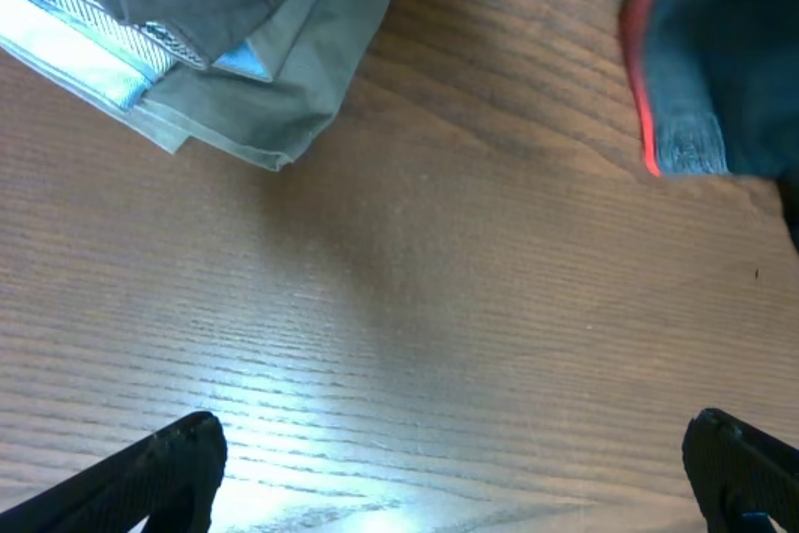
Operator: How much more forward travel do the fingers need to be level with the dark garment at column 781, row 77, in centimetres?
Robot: 21.9 cm
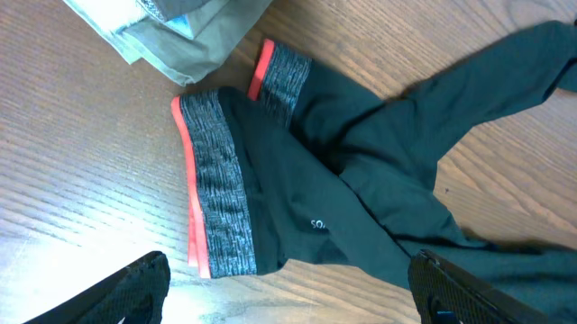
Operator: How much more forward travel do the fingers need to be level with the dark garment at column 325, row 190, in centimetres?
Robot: 12.9 cm
